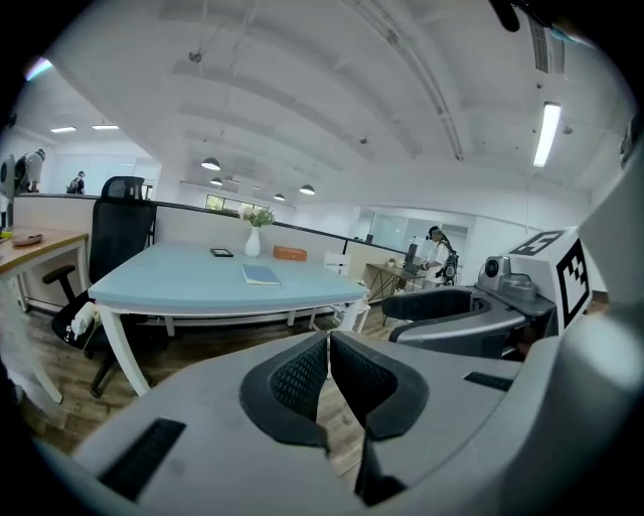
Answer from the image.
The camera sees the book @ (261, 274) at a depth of 0.7 meters.
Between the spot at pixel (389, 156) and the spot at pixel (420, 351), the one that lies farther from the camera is the spot at pixel (389, 156).
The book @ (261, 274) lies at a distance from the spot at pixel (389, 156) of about 4.7 meters.
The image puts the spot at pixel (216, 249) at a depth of 0.9 meters.
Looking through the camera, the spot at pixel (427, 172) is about 3.1 meters away.
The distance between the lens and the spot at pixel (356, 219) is 5.2 meters.
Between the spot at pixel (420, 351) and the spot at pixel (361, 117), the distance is 4.0 meters.
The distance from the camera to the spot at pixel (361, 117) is 2.5 meters.
